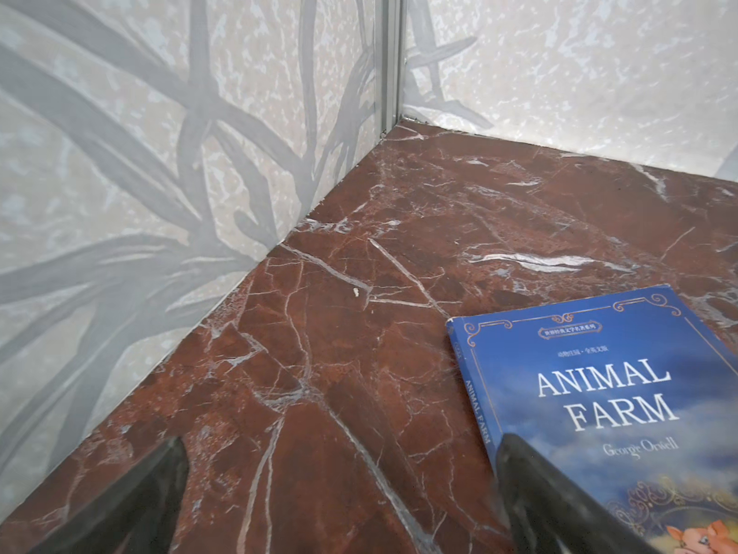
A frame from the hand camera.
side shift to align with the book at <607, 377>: right 161 mm
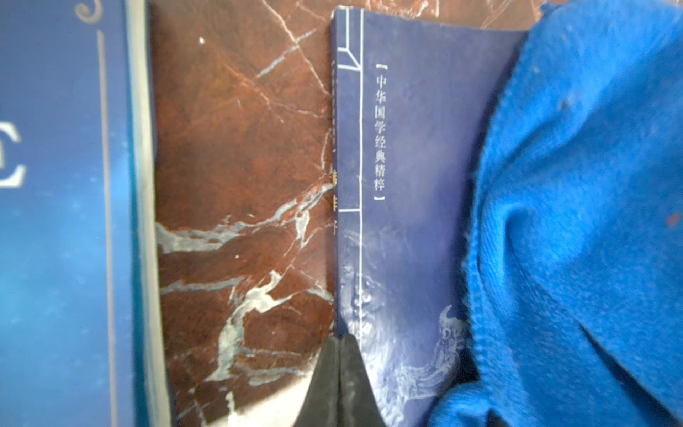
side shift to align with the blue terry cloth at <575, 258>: right 97 mm
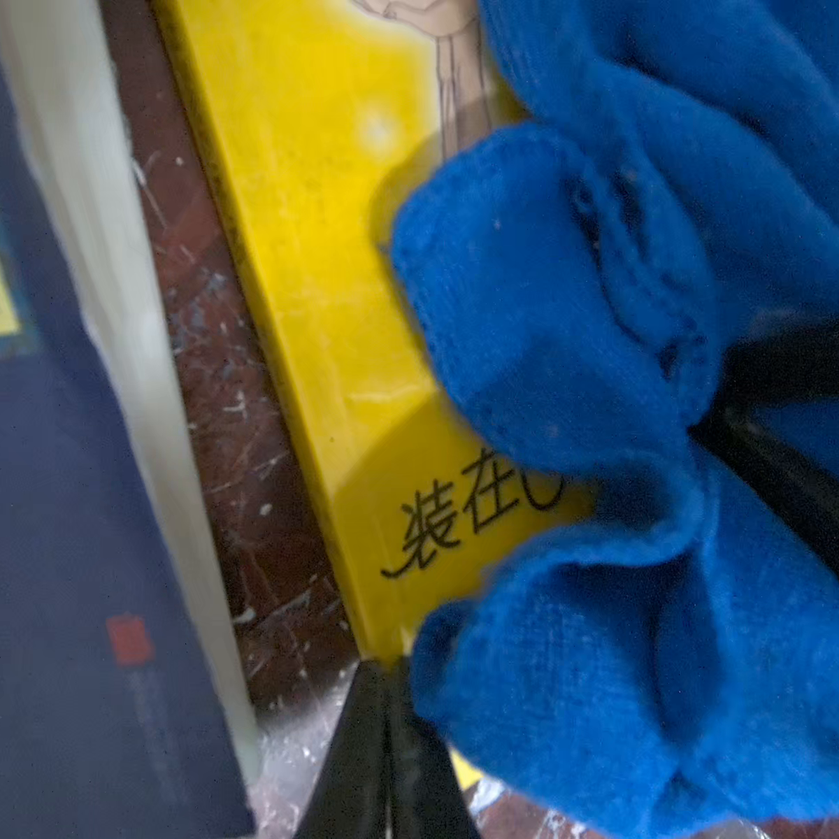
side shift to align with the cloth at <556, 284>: right 34 mm
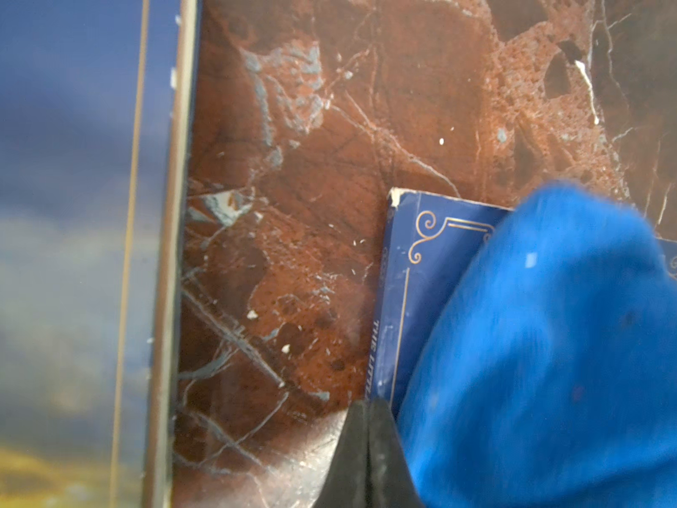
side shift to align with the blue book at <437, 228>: right 23 mm
